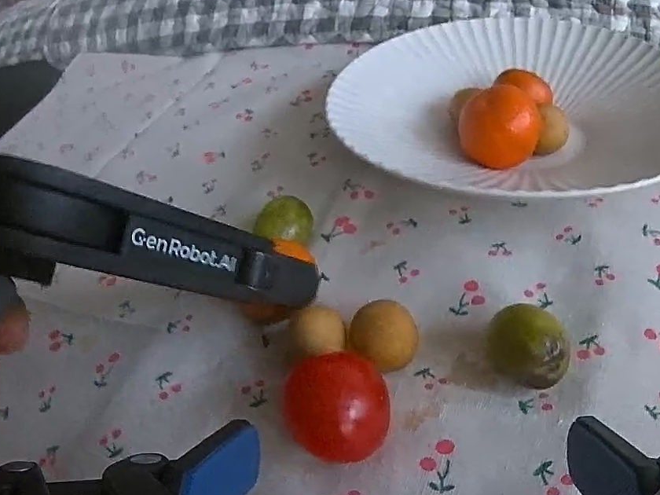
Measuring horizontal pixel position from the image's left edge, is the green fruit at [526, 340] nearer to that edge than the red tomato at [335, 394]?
No
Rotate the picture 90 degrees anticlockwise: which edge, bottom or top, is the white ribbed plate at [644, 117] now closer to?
Top
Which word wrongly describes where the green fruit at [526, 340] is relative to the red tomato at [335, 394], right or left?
Left
